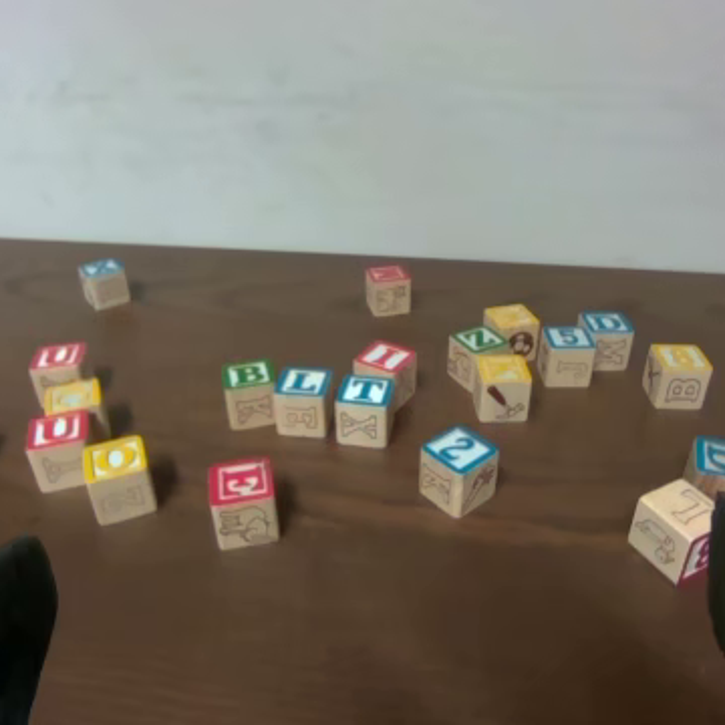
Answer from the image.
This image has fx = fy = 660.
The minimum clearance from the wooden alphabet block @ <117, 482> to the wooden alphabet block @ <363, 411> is 10.4 centimetres.
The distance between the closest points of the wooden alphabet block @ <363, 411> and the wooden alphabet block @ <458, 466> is 3.8 centimetres.
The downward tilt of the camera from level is 32°.
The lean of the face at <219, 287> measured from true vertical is 90°.
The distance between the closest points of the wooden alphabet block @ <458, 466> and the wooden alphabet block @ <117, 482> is 13.6 centimetres.
